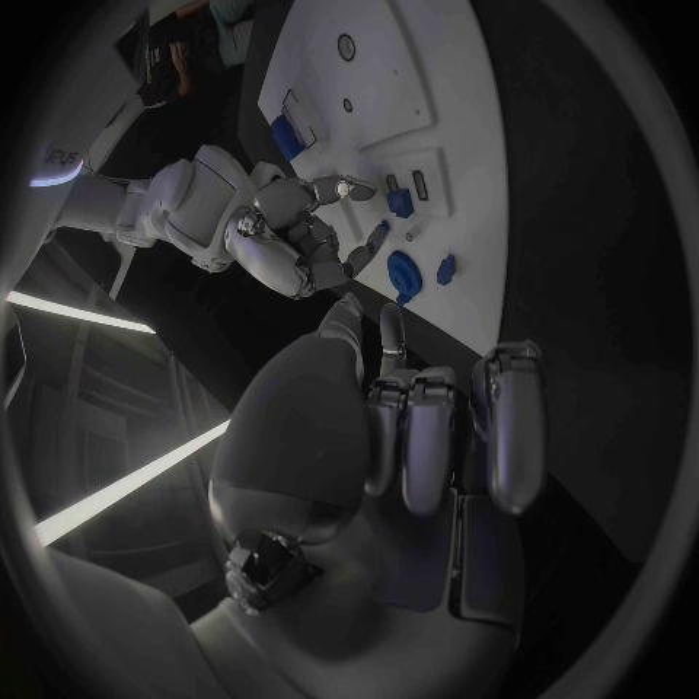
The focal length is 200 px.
Please tell me the depth of the gear @ (407,271) as seen from the camera. Use cm.
Answer:
25.1 centimetres
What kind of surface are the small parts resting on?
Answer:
A pale white or grey tabletop
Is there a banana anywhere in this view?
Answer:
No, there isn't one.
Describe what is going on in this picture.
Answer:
A wide, dim view shows a robot hand close to the camera and another robotic arm and hand reaching over a work surface. Several blue parts lie there near pale panels with holes and slots. Part of a person can be seen in the background at the top left, and bright strip lights glow on the left.
